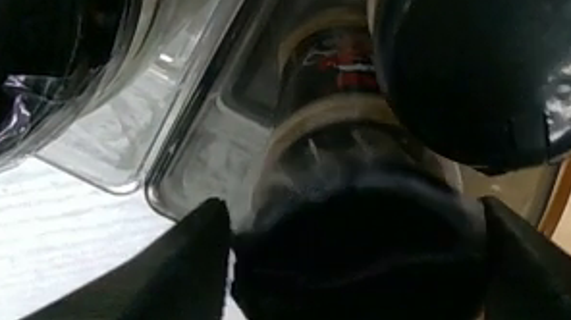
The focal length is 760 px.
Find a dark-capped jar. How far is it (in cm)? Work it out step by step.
Pixel: (355, 297)
Opposite edges: (236, 271), (431, 152)
Apparent size = sqrt((431 - 236)^2 + (271 - 152)^2) = 228 px
Actual size: about 3.5 cm
Depth = focal length * actual size / apparent size = 760 * 3.5 / 228 = 11.7 cm
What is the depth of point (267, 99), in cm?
22.2
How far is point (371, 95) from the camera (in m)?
0.137
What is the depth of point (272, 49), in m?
0.218
